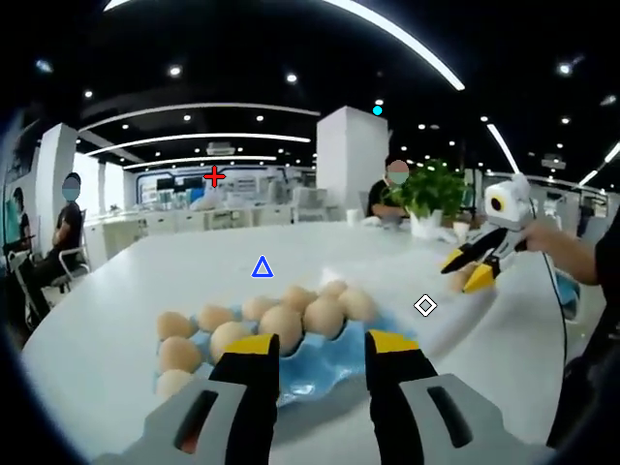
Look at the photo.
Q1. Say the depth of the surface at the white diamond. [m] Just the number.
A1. 0.226

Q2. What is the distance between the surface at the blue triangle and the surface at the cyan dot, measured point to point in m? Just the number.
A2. 4.219

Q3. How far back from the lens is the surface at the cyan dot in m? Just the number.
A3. 3.471

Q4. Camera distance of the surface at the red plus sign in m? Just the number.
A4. 5.798

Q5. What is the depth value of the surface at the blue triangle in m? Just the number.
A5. 0.463

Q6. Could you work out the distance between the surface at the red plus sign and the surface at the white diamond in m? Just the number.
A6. 6.839

